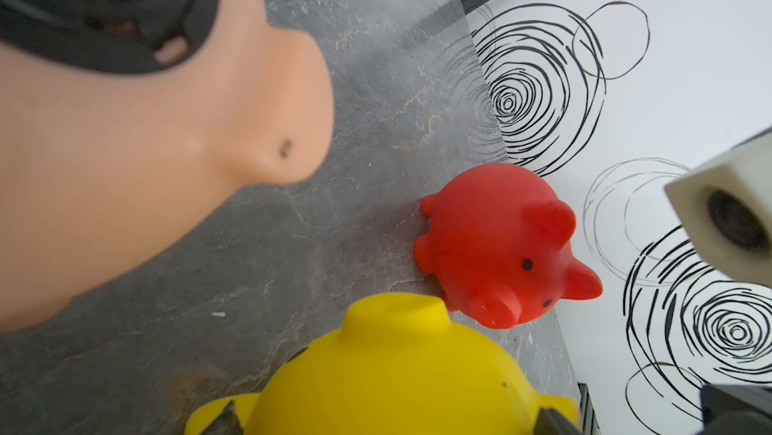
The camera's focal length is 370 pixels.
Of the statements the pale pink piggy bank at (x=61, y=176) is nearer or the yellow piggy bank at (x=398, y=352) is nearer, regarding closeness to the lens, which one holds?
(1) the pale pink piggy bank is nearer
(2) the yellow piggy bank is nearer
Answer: 1
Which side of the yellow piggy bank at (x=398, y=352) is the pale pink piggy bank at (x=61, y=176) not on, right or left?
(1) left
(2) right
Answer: 2
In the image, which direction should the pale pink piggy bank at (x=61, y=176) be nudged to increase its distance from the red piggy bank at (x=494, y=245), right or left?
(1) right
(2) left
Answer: 2
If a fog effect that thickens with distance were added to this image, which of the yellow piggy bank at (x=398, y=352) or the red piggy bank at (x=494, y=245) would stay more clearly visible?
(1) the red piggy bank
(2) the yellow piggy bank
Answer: 2
